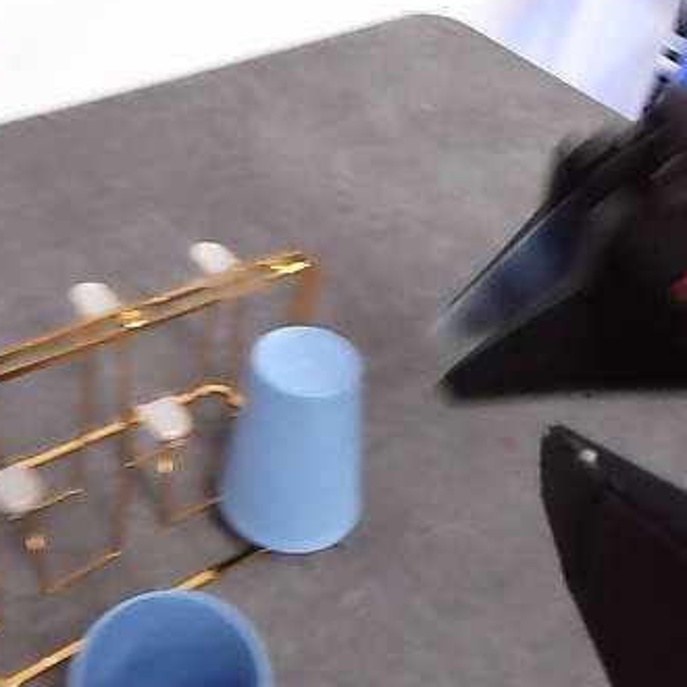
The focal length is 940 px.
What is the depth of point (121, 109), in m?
0.932
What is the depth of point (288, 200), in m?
0.847
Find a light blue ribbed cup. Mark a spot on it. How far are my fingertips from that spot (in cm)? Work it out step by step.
Where the fingertips would meet: pixel (252, 463), depth ≈ 13.3 cm
Light blue ribbed cup: pixel (290, 484), depth ≈ 50.7 cm
Forward = object depth − fingertip depth = 50.7 − 13.3 = 37.4 cm
Right of the fingertips ≈ 2.0 cm
Down from the fingertips ≈ 8.7 cm
Total distance = √(forward² + right² + down²) = √(37.4² + 2.0² + 8.7²) = 38.5 cm
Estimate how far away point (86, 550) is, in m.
0.565
